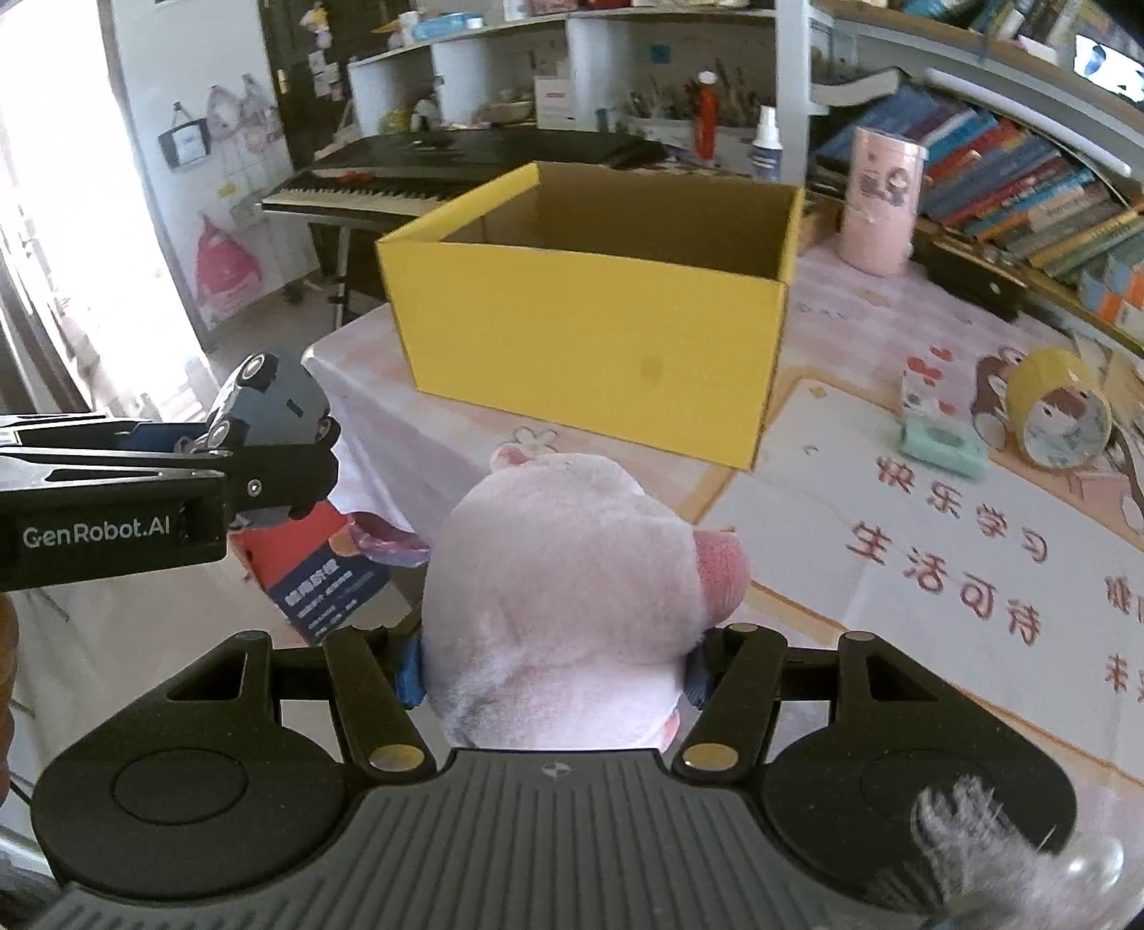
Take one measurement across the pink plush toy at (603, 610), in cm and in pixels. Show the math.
Physical size ≈ 5.9 cm
Edge pixels: (425, 588), (715, 625)
Size in pixels = sqrt((715 - 425)^2 + (625 - 588)^2) = 292 px
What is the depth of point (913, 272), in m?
0.494
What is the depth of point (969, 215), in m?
0.487
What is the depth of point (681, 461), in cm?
30.4
